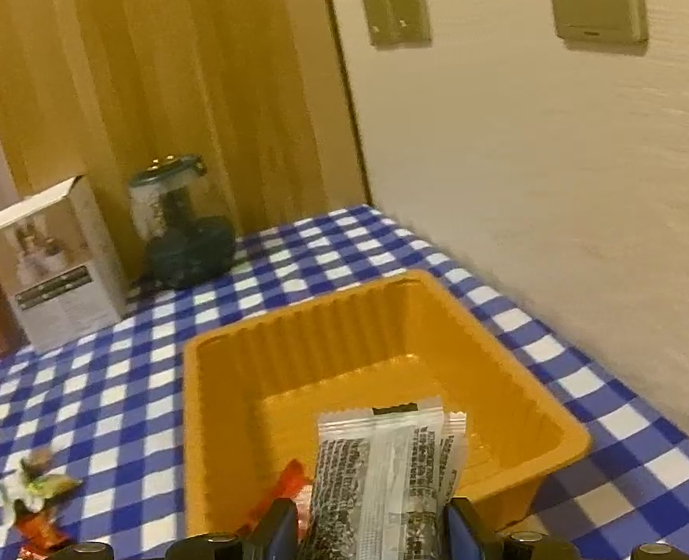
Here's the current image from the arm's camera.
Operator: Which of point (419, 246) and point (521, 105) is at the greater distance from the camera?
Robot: point (419, 246)
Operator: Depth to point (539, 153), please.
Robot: about 43.7 centimeters
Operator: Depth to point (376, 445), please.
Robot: about 14.9 centimeters
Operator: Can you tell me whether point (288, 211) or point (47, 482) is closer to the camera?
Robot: point (47, 482)
